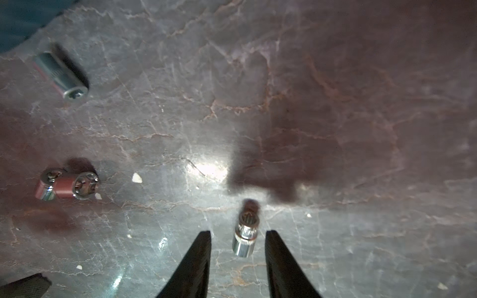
Q: Should someone behind the camera, looking the same way, grab the longer socket at x=62, y=75 with their left or right hand to avoid reaching across their body?
A: left
Q: Suppose the frame gets spun around a half turn. Would the longer socket at x=62, y=75 then be to the left or right of the small chrome socket at x=244, y=238?
A: right
